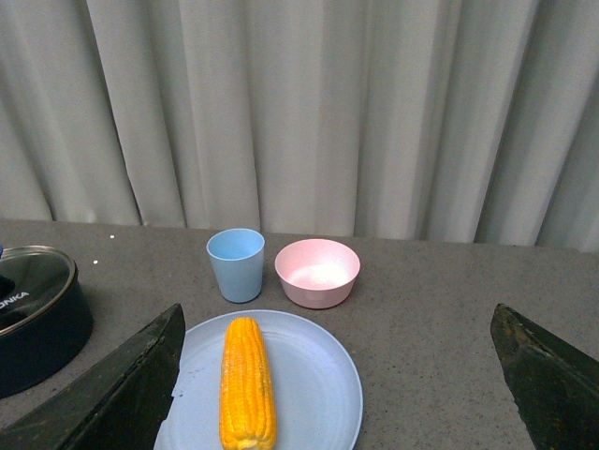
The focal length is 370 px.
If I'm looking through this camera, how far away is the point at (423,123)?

I'd say 560 mm.

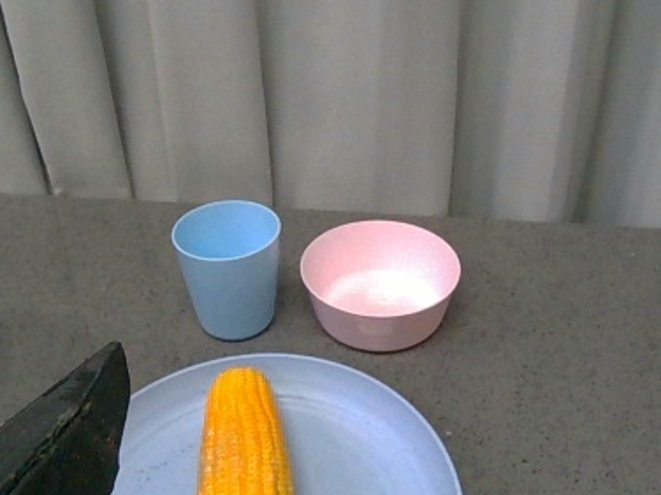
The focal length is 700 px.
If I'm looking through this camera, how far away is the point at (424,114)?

I'd say 612 mm.

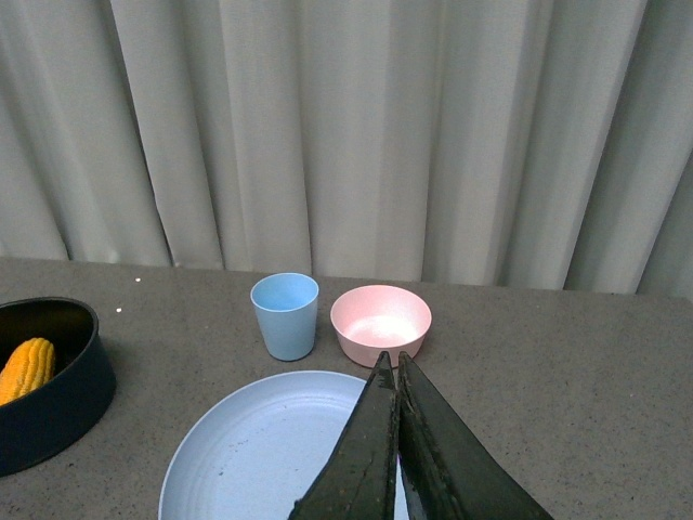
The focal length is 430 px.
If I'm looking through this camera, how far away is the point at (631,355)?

I'd say 510 mm.

